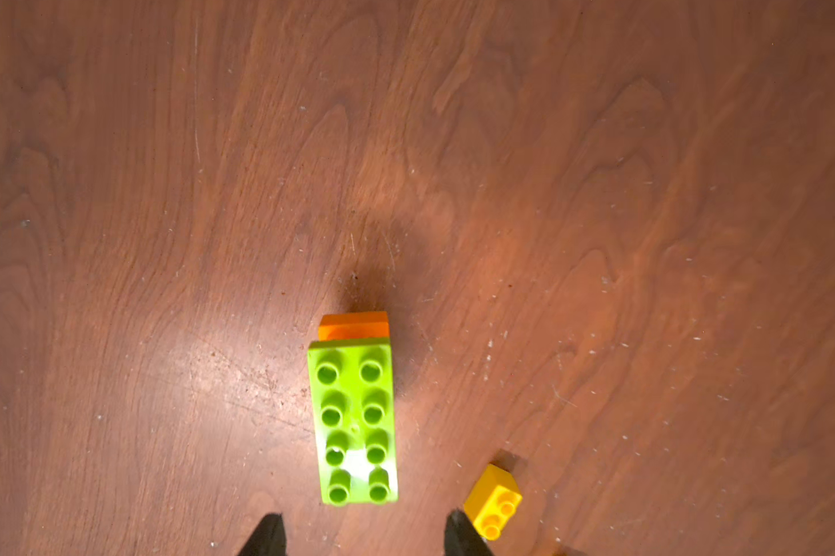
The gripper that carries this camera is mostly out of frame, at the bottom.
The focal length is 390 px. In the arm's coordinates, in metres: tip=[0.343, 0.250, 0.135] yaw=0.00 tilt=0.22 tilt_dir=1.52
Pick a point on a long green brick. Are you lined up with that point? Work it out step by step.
Long green brick: pixel (350, 366)
Going straight down, the gripper lands at: (369, 422)
Error right in the picture ≈ -0.007 m
Error up in the picture ≈ 0.021 m
Picture right, in the arm's axes = (cos(yaw), sin(yaw)) = (cos(0.00), sin(0.00)) = (1.000, 0.000)
Picture up, in the arm's axes = (-sin(yaw), cos(yaw)) = (0.000, 1.000)
Move = error right · picture right + error up · picture up = -0.007 · (1.000, 0.000) + 0.021 · (0.000, 1.000) = (-0.007, 0.021) m
Target = tip + move = (0.343, 0.250) + (-0.007, 0.021) = (0.336, 0.271) m
Length of the move = √((-0.007)² + 0.021²) = 0.022 m
Lined up (within 0.02 m)? 0.022 ≥ 0.02, so no
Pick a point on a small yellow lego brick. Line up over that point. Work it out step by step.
Small yellow lego brick: pixel (495, 497)
Going straight down, the gripper lands at: (369, 422)
Error right in the picture ≈ 0.071 m
Error up in the picture ≈ -0.068 m
Picture right, in the arm's axes = (cos(yaw), sin(yaw)) = (cos(0.00), sin(0.00)) = (1.000, 0.000)
Picture up, in the arm's axes = (-sin(yaw), cos(yaw)) = (0.000, 1.000)
Move = error right · picture right + error up · picture up = 0.071 · (1.000, 0.000) + (-0.068) · (0.000, 1.000) = (0.071, -0.068) m
Target = tip + move = (0.343, 0.250) + (0.071, -0.068) = (0.414, 0.182) m
Length of the move = √(0.071² + (-0.068)²) = 0.098 m
Already lined up (within 0.02 m)? 0.098 ≥ 0.02, so no
